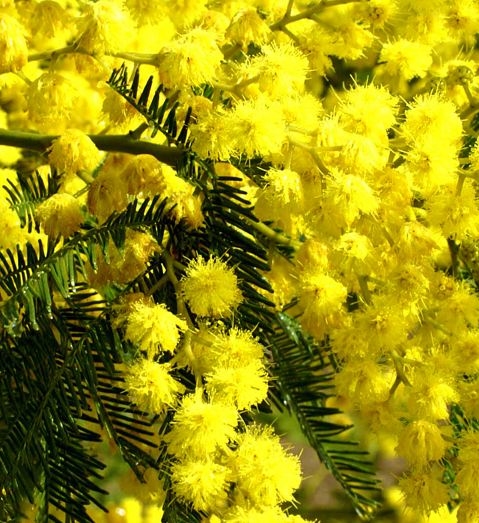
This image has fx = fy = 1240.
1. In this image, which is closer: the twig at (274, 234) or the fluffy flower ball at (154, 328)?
the fluffy flower ball
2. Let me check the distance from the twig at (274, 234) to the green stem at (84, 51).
approx. 34 mm
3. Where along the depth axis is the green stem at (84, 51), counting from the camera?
approx. 156 mm
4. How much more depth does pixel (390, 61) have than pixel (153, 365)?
approx. 34 mm
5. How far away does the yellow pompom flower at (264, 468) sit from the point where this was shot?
approx. 136 mm
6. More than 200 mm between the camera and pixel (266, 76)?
no
